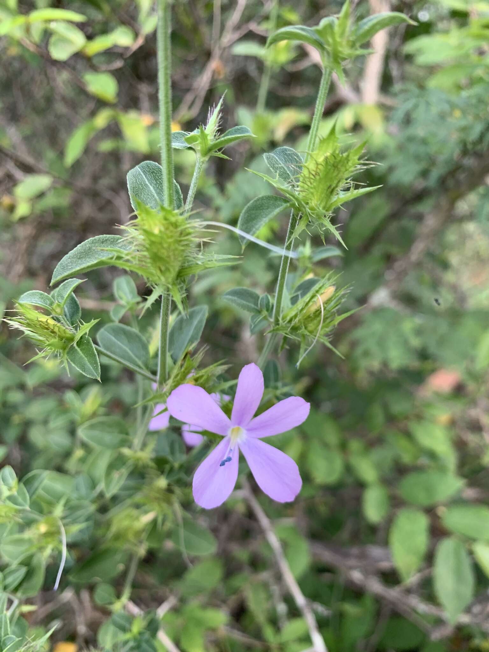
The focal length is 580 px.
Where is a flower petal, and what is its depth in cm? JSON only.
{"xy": [216, 476], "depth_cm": 16.0}
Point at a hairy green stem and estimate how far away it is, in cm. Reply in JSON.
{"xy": [294, 216], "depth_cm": 15.5}
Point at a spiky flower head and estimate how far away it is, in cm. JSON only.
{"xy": [330, 180], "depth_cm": 14.4}
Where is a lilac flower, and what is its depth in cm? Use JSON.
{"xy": [241, 439], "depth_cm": 17.1}
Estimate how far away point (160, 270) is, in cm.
13.6
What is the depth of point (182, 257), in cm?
13.7
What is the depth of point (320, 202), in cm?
14.7
